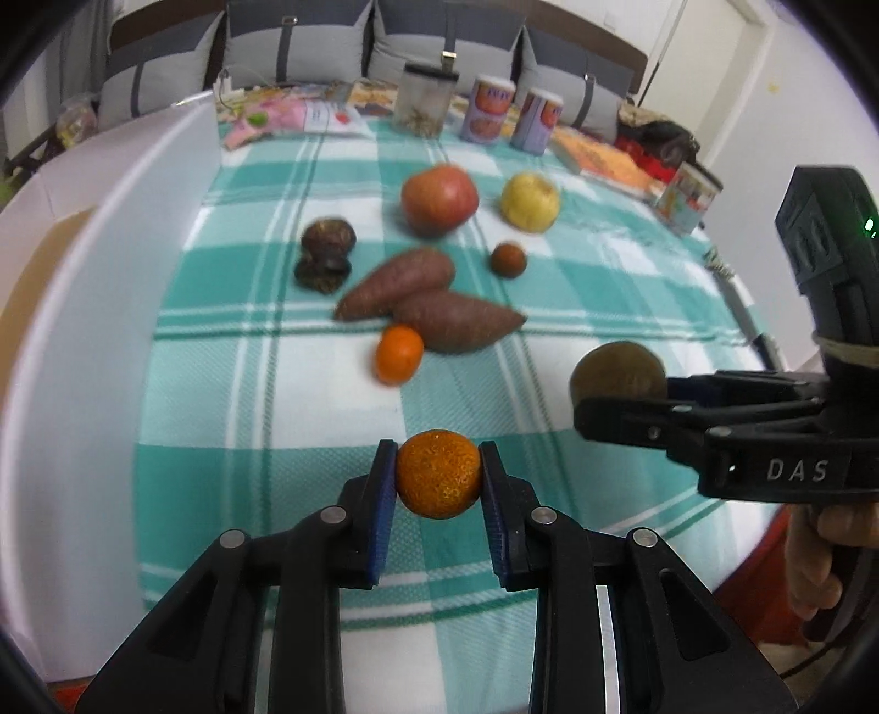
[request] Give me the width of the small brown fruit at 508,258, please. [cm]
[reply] Roughly 3.2 cm.
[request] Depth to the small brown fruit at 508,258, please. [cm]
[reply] Roughly 26.4 cm from the viewpoint.
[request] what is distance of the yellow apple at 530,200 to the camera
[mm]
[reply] Around 301 mm.
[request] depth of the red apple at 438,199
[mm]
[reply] It's about 246 mm away.
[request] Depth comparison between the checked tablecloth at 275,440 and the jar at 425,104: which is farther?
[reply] My answer is the jar.
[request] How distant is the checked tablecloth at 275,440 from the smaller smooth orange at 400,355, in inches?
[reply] Around 3.3 in, point to point.
